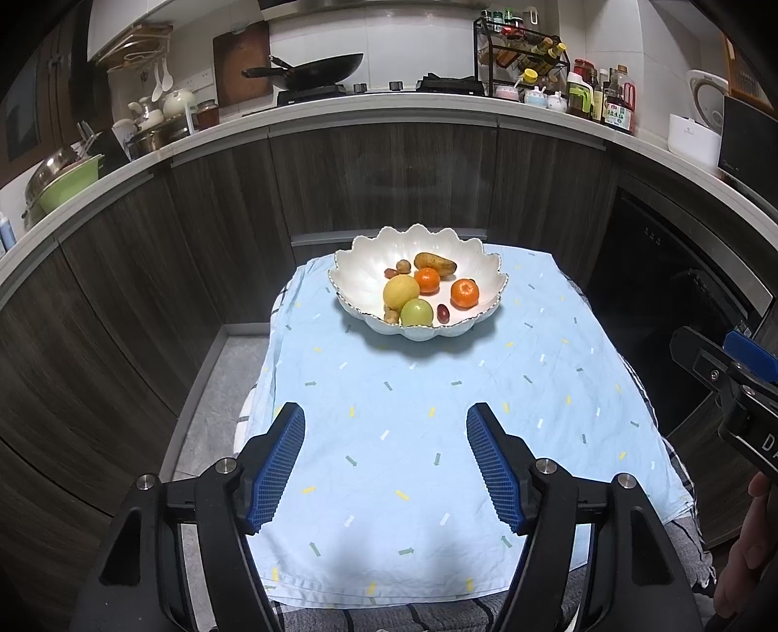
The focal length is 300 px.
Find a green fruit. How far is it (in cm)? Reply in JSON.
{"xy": [417, 312], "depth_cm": 41.9}
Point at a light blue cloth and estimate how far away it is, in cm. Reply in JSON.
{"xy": [413, 427], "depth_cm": 33.7}
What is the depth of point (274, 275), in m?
0.933
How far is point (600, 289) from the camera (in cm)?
79.5
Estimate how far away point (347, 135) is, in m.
0.628
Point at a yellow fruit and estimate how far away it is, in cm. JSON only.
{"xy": [401, 291], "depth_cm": 44.3}
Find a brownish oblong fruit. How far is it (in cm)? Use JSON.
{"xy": [435, 264], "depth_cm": 50.4}
